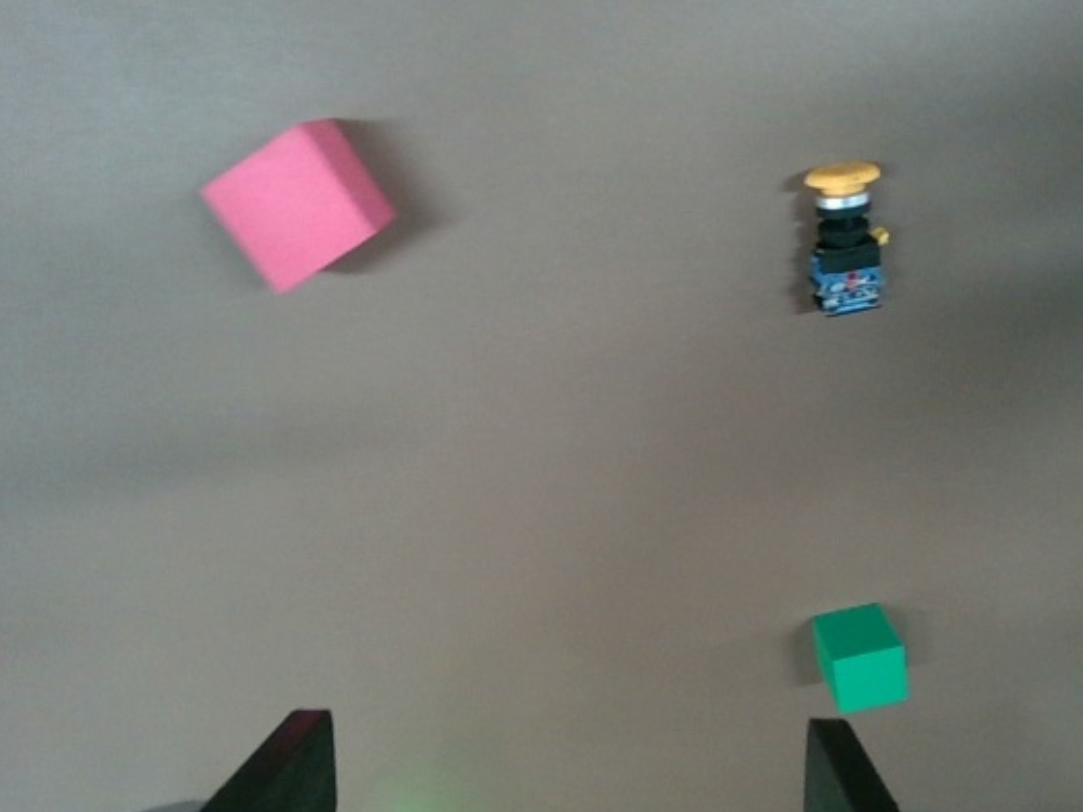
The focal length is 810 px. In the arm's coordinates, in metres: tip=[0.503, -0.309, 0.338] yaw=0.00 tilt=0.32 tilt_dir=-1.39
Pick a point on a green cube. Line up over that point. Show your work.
Green cube: pixel (860, 651)
Spot straight below the gripper: (566, 337)
Offset right in the picture ≈ 0.188 m
Offset up in the picture ≈ -0.213 m
Picture right, in the arm's axes = (cos(yaw), sin(yaw)) = (cos(0.00), sin(0.00)) = (1.000, 0.000)
Picture up, in the arm's axes = (-sin(yaw), cos(yaw)) = (0.000, 1.000)
Move = offset right × picture right + offset up × picture up = 0.188 × (1.000, 0.000) + (-0.213) × (0.000, 1.000) = (0.188, -0.213) m
Goal = tip + move = (0.503, -0.309) + (0.188, -0.213) = (0.691, -0.522) m
Length of the move = √(0.188² + (-0.213)²) = 0.284 m
Lined up to begin with (within 0.02 m)? 0.284 ≥ 0.02, so no
